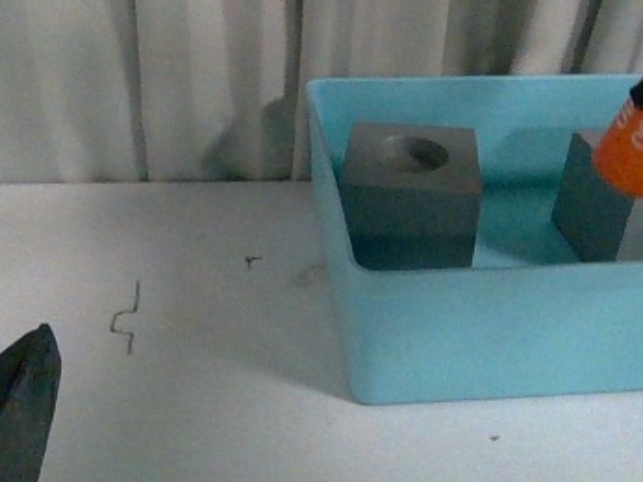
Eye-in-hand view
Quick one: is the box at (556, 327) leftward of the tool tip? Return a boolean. False
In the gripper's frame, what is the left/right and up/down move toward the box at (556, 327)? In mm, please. Move 140 mm right and 194 mm down.
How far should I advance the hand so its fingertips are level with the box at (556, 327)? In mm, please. Around 224 mm to go.
